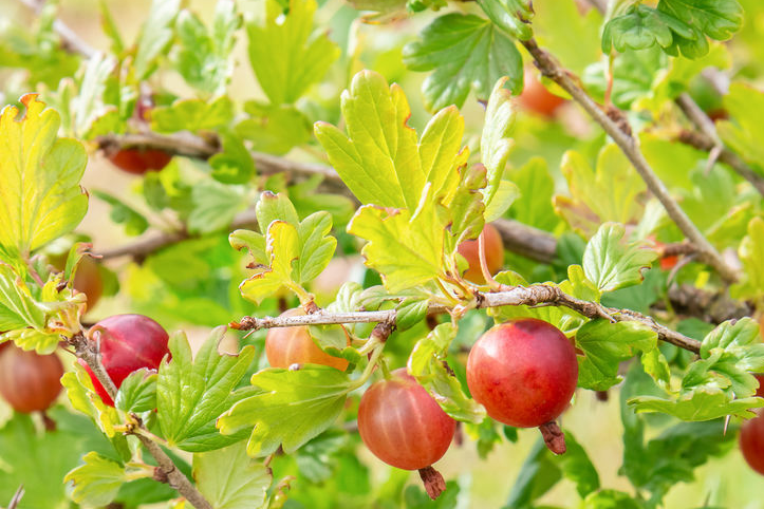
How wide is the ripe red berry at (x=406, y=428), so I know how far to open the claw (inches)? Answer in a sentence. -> I'd say 0.5 inches.
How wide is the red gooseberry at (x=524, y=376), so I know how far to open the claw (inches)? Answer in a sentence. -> I'd say 0.7 inches.
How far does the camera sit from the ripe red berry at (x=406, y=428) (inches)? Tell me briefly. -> Maybe 11.2 inches.
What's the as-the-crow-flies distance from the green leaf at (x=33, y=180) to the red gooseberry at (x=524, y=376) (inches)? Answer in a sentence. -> My estimate is 3.4 inches.
